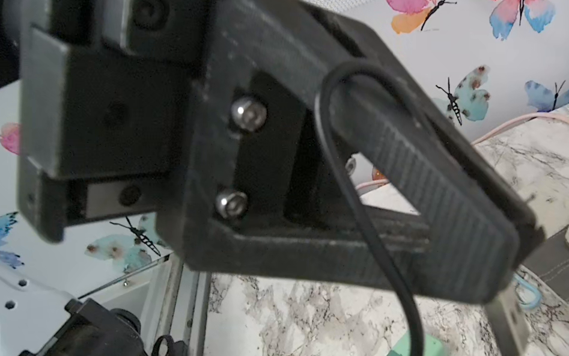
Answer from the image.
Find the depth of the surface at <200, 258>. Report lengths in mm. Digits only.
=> 106
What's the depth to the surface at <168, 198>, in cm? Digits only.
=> 11.1
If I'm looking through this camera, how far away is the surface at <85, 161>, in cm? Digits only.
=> 9.7
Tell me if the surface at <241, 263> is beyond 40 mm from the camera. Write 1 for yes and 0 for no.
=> 1
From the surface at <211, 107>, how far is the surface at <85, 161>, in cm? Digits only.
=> 2.8
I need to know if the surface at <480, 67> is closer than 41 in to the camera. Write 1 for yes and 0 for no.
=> 1
